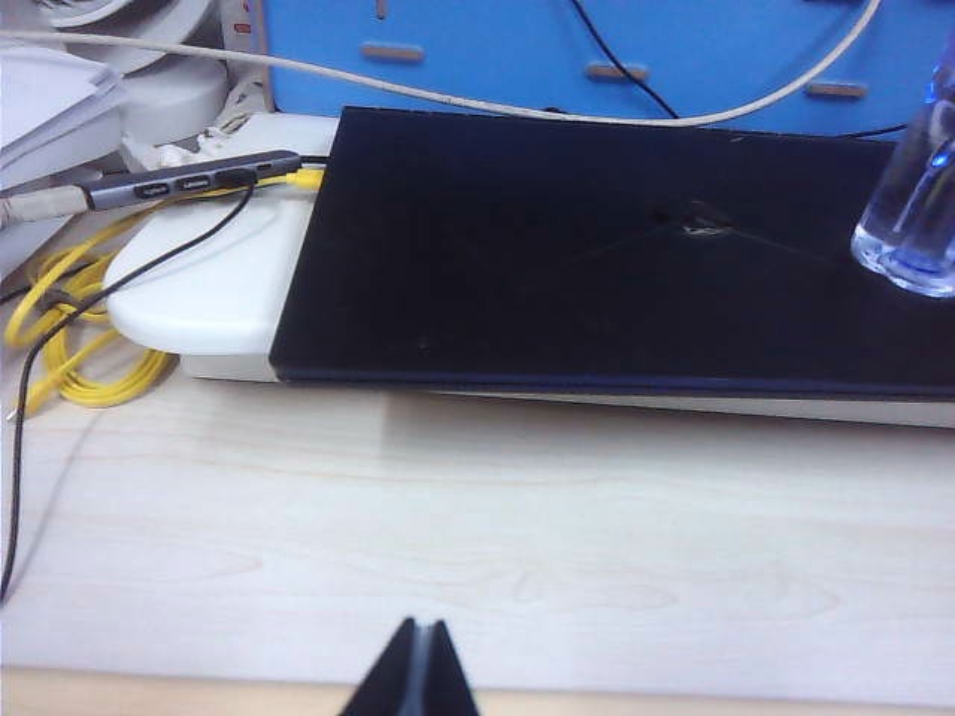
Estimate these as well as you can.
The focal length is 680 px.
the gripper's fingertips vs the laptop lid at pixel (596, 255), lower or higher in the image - lower
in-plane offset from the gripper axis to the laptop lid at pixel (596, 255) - right 5.3 cm, down 2.4 cm
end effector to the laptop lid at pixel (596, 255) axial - 21.5 cm
